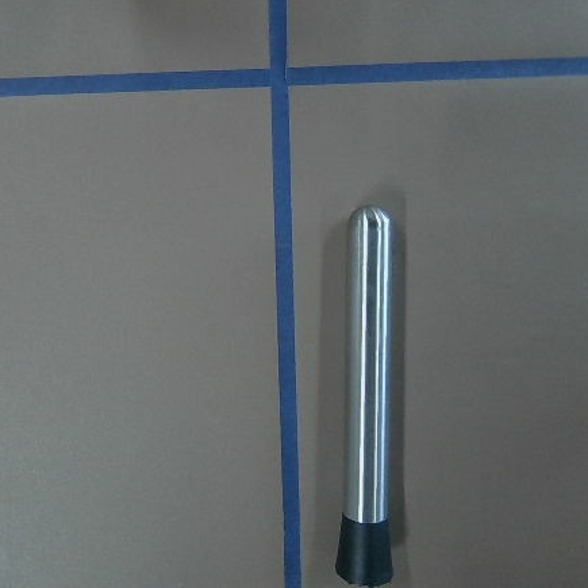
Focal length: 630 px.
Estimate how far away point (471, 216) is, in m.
0.354
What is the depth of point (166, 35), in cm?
34.6
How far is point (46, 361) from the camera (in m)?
0.366
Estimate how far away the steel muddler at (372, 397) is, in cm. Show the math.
Real size ≈ 2.5 cm
Opposite edges: (348, 397), (392, 397)
Apparent size = 392 - 348 = 44 px
Distance from the camera = focal length × real size / apparent size = 630 × 2.5 / 44 = 35.8 cm
